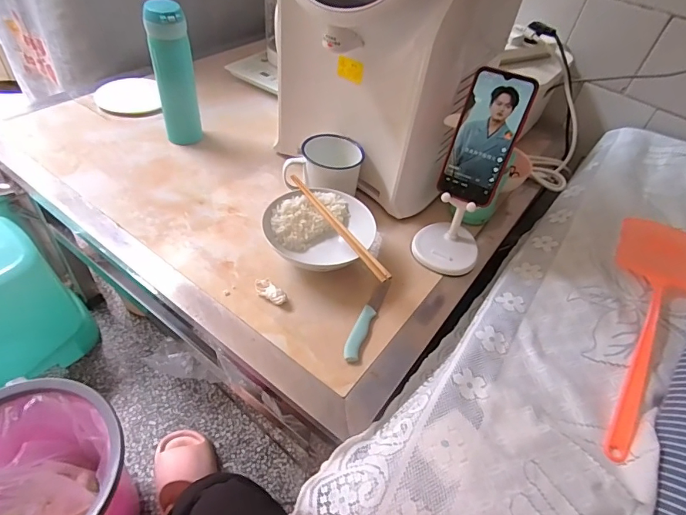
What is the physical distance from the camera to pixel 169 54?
66.7 centimetres

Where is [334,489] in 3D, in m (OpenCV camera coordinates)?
(-0.008, 0.217, 0.394)

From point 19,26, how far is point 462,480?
4.533 feet

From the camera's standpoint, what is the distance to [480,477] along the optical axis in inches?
15.45

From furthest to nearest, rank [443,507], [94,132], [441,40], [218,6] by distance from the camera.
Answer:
[218,6] > [94,132] > [441,40] > [443,507]

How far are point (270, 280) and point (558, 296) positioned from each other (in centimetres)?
40.6

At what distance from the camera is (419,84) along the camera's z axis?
539mm

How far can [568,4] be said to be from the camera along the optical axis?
0.841m

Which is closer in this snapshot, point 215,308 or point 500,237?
point 215,308

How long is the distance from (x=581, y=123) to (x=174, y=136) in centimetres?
85.4

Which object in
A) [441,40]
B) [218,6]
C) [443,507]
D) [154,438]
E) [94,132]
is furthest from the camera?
[218,6]

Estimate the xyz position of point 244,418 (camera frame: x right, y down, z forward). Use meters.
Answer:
(-0.227, 0.370, 0.965)

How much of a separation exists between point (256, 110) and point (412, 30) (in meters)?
0.456

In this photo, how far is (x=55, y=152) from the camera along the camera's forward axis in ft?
2.372

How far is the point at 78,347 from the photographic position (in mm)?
1012

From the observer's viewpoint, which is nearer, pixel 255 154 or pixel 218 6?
pixel 255 154

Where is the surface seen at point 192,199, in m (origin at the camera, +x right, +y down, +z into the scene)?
(-0.241, -0.092, 0.672)

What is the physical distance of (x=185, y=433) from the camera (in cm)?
90.6

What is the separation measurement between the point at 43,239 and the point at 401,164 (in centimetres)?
92.9

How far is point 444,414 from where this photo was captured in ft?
1.439

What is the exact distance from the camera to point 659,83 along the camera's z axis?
31.71 inches

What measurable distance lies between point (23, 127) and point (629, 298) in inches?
41.21

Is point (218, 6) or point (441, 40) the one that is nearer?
point (441, 40)
